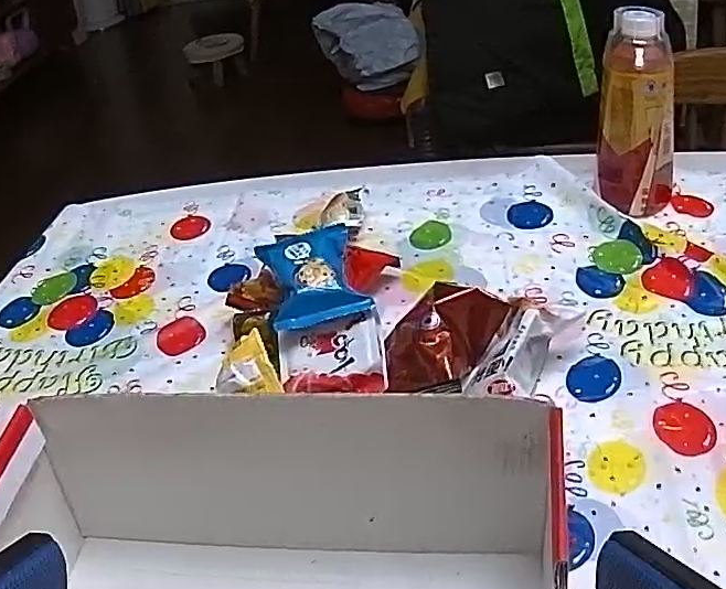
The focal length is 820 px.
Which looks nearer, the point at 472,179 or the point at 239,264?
the point at 239,264

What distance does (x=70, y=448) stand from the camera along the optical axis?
1.409 feet

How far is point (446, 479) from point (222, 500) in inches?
4.85

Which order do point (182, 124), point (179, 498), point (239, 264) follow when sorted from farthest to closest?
point (182, 124), point (239, 264), point (179, 498)

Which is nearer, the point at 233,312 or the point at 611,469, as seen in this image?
the point at 611,469

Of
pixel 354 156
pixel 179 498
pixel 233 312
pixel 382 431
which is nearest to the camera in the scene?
pixel 382 431

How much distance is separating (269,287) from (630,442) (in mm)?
284

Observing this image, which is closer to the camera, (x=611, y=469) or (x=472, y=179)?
(x=611, y=469)

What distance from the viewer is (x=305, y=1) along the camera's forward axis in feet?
12.181

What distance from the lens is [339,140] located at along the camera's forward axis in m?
2.745

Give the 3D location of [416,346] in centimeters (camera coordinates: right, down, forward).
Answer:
(3.5, 3.4, 54.4)

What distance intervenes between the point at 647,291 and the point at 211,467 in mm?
375

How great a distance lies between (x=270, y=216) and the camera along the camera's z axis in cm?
79.1

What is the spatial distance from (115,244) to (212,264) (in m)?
0.121

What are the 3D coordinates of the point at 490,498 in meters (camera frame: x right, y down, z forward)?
(0.066, 0.104, 0.411)

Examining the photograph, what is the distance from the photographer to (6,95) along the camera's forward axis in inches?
150.25

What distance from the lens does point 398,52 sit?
2.783m

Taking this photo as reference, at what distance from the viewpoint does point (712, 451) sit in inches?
18.71

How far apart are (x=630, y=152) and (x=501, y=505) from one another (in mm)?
400

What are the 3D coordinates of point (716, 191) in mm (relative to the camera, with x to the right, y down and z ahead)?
(345, -104, 752)

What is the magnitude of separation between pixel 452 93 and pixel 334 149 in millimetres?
648

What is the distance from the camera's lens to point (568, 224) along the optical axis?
72.4 centimetres

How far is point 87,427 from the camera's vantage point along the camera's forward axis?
0.421 m
